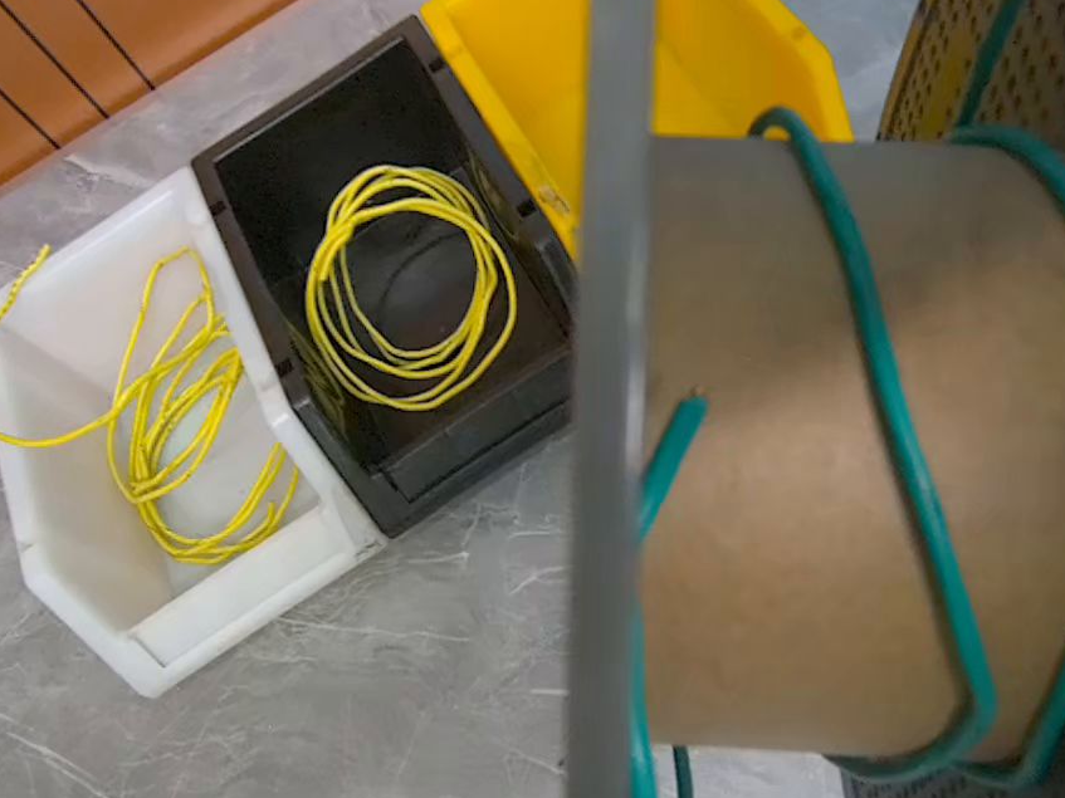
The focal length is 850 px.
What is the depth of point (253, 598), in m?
0.35
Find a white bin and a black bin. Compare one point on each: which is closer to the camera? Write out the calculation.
White bin: pixel (162, 613), depth ≈ 35.1 cm
Black bin: pixel (389, 106), depth ≈ 39.7 cm
Compare the depths: 35.1 < 39.7
Closer: white bin
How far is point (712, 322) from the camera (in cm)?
9.6
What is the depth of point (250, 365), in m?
0.34
